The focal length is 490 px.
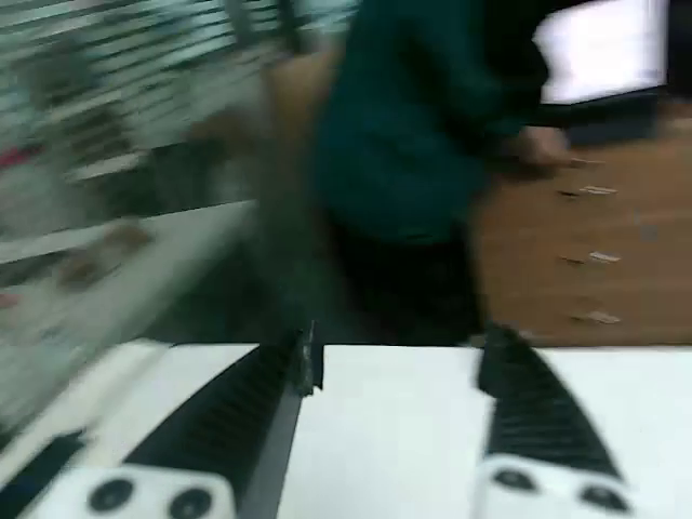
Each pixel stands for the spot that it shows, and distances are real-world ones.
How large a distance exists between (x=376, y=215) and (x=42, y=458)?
567 millimetres

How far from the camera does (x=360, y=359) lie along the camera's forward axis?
53.2 centimetres

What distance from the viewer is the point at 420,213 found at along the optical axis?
807 mm

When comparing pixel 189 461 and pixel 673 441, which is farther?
pixel 673 441

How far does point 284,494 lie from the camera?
16.45 inches

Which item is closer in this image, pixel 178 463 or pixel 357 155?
pixel 178 463

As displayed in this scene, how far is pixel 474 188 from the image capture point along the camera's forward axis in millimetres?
813

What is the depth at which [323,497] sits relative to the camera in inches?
15.88

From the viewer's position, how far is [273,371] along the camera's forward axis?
110 mm

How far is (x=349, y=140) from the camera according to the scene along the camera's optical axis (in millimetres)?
790

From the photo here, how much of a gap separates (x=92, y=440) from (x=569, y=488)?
24.47 inches

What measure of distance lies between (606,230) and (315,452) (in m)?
0.650

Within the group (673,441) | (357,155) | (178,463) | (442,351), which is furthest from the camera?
(357,155)

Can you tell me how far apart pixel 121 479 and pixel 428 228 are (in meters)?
0.770

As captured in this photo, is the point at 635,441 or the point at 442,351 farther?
the point at 442,351

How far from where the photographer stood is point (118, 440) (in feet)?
1.803

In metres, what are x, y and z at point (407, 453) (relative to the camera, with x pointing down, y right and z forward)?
(0.163, 0.042, 0.412)

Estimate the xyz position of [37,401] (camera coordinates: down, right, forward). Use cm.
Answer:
(20.5, -46.3, 70.5)

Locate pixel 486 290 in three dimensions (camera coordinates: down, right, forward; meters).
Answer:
(0.061, 0.259, 0.982)

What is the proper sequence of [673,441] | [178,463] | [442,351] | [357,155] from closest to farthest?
[178,463]
[673,441]
[442,351]
[357,155]

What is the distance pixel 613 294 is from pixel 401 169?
474 mm

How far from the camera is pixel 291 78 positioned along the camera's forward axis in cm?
118.7

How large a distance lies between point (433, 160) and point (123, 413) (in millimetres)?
554
